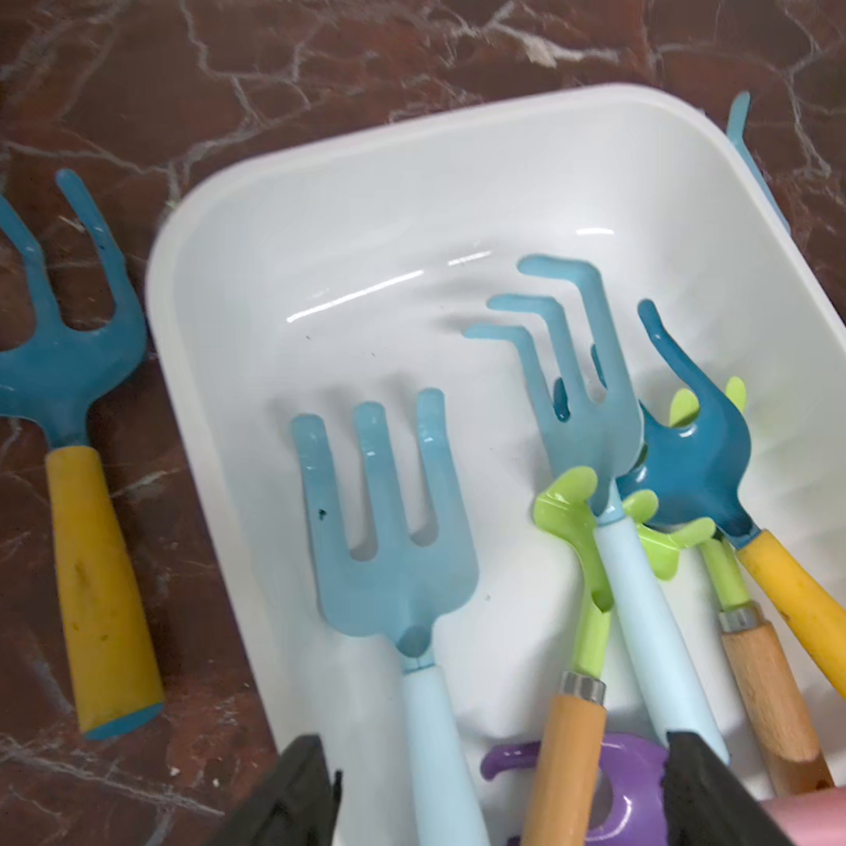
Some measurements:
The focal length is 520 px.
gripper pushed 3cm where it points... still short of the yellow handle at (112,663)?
yes
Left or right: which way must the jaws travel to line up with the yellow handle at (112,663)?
left
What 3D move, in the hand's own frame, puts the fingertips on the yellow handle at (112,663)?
left by 13.4cm, down by 5.2cm, forward by 7.1cm
